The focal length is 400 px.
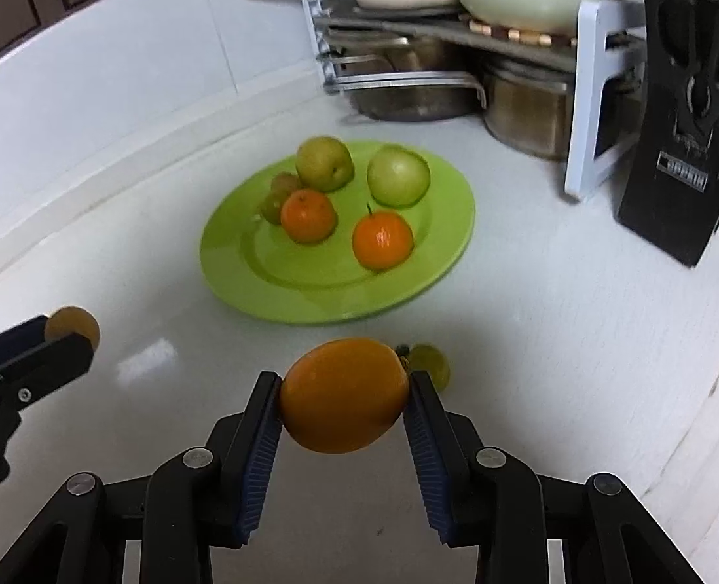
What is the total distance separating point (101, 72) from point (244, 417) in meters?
0.494

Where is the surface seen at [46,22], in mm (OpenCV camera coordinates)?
(-409, -350, 317)

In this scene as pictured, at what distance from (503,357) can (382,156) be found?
0.581 feet

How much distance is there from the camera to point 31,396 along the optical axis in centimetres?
10.5

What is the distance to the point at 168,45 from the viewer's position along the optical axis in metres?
0.395

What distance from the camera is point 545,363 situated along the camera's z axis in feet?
0.712

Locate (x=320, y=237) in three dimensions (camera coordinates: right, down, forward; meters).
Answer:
(-0.029, -0.041, 0.302)

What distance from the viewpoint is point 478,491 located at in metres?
0.073

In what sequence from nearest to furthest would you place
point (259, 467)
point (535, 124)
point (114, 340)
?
point (259, 467) → point (114, 340) → point (535, 124)

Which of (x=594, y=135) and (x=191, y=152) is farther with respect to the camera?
(x=191, y=152)

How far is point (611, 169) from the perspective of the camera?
0.992ft

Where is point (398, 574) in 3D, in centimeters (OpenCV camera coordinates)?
(1.9, 13.2, 15.4)

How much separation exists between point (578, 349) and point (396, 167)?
7.27 inches

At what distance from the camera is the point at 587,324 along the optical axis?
22.8 cm

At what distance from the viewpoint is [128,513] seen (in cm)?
6.2

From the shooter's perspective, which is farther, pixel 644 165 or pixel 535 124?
pixel 535 124

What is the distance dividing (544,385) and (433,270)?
0.326ft

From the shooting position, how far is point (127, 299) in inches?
12.24

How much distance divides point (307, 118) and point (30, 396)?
0.477 meters

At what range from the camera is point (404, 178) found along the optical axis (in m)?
0.298

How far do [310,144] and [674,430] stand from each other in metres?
0.347

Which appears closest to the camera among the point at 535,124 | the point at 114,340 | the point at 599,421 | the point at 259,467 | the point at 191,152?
the point at 259,467

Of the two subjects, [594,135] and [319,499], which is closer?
[319,499]
